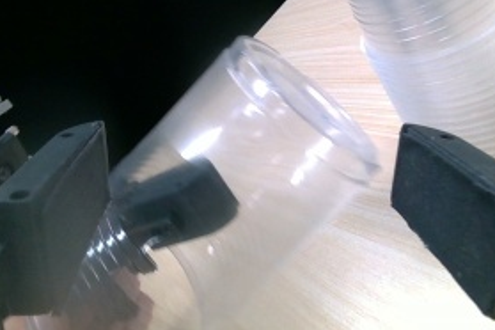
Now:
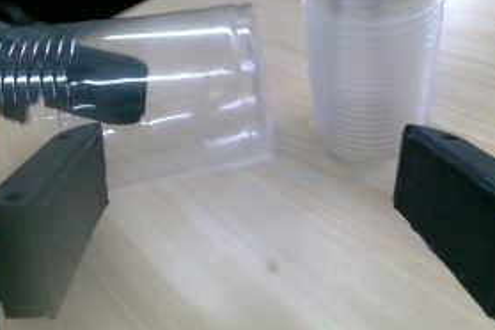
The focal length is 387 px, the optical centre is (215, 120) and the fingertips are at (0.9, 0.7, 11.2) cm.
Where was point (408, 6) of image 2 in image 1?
[486, 15]
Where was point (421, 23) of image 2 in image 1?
out of view
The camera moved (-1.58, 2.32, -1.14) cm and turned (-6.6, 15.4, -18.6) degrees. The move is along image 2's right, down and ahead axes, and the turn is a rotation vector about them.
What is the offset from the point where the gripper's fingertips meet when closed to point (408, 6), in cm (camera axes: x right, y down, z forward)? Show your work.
Match in image 1: (486, 15)
Lens distortion: small
Without the rotation = (486, 15) rotated by (6.6, -15.4, 18.6) degrees = (381, 52)
Disparity in y = 52 - 6 = 46 px
Pixels from centre = 52 - 120 = -68 px
Depth = (focal length * move down - pixels from centre * move ahead) / disparity = (387 * 2.32 - (-68) * (-1.14)) / 46 = (897.84 - 77.52) / 46 = 820.32 / 46 = 17.8 cm
Right of the camera = (x - centre x) * depth / focal length = (408 - 215) * 17.8 / 387 = 8.9 cm
Down from the camera = (y - centre y) * depth / focal length = (6 - 120) * 17.8 / 387 = -5.2 cm
From the fingertips = (right, down, depth) - fingertips = (8.9, -5.2, 17.8) - (0.9, 0.7, 11.2) = (8.0, -5.9, 6.6) cm
Between the fingers? no
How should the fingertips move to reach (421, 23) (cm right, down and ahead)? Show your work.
Match in image 1: out of view, so can't triangulate
Depth ~ 18.2 cm
Right of the camera = (x - centre x) * depth / focal length = (421 - 215) * 18.2 / 387 = 9.7 cm
Down from the camera = (y - centre y) * depth / focal length = (23 - 120) * 18.2 / 387 = -4.6 cm
From the fingertips = (right, down, depth) - fingertips = (9.7, -4.6, 18.2) - (0.9, 0.7, 11.2) = (8.8, -5.3, 7.0) cm
Between the fingers? no
